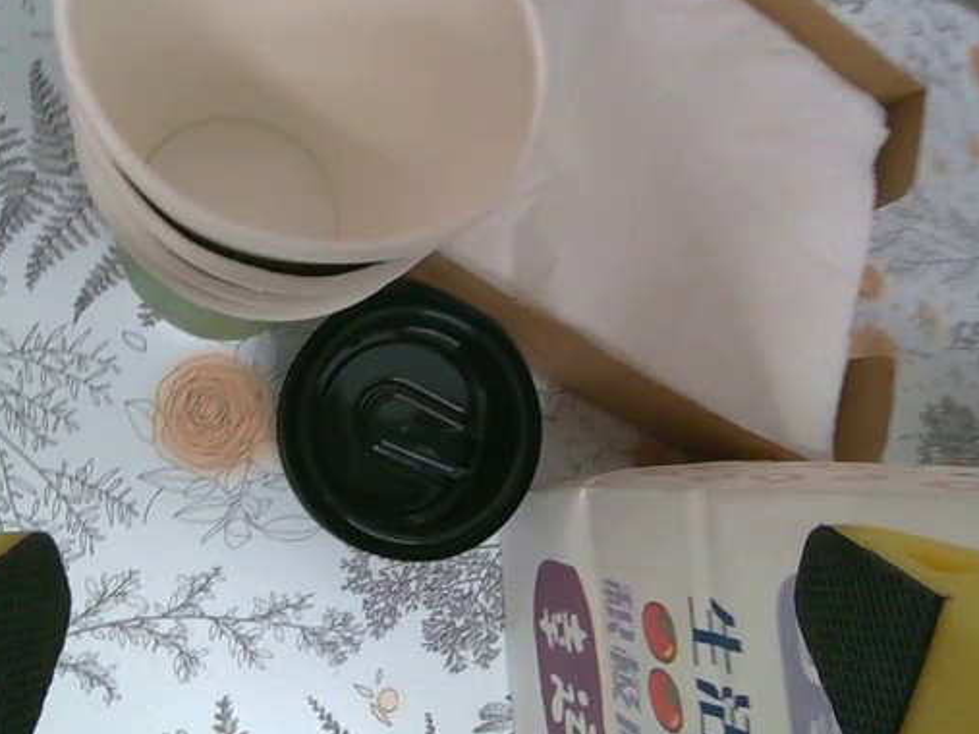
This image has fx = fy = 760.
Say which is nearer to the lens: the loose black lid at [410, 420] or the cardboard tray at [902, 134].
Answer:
the loose black lid
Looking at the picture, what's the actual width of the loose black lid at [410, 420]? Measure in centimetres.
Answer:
~9.0 centimetres
